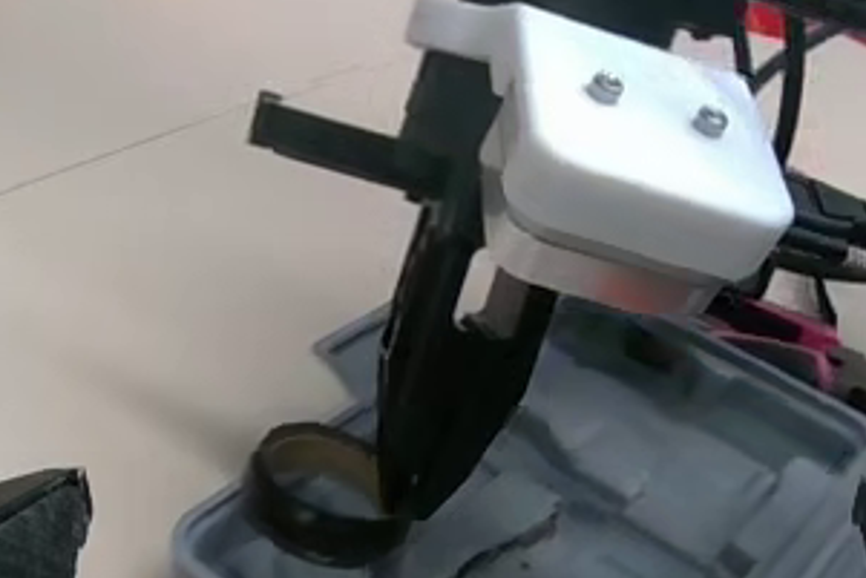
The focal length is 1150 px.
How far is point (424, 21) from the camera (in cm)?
23.4
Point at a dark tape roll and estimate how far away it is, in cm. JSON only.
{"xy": [297, 455], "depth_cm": 27.8}
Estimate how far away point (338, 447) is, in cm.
28.0
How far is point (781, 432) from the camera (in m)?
0.361
